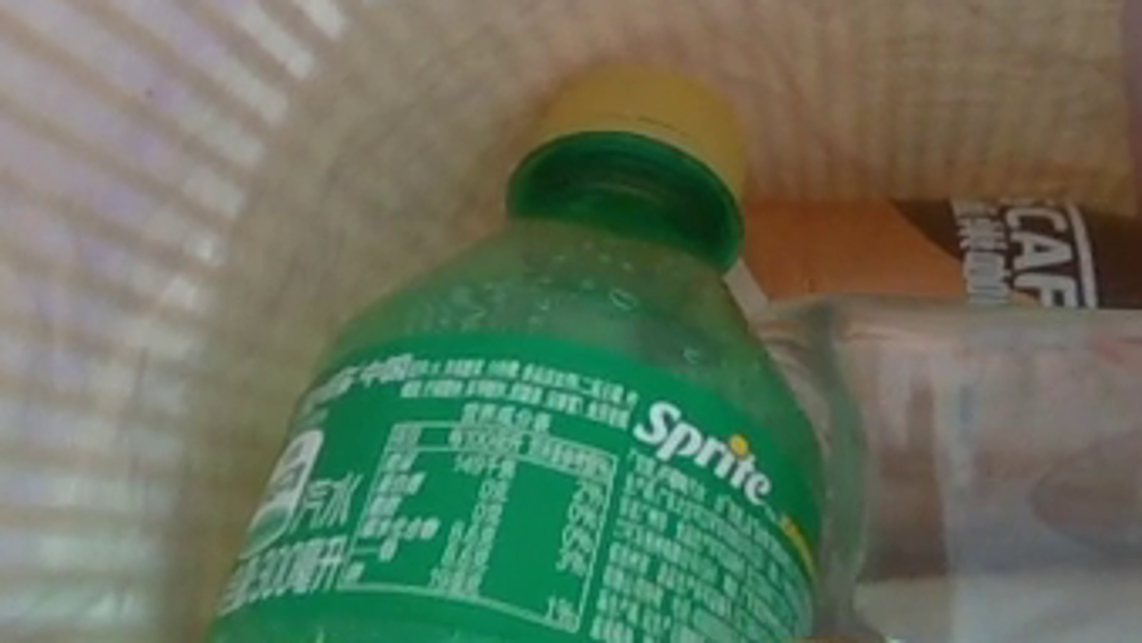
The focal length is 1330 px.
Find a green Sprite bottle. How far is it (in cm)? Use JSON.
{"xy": [557, 510], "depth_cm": 11.8}
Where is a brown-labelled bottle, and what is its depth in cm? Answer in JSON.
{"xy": [1062, 250], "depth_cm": 21.7}
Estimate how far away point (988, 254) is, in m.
0.218
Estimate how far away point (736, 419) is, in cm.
13.2
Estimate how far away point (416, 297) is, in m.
0.142
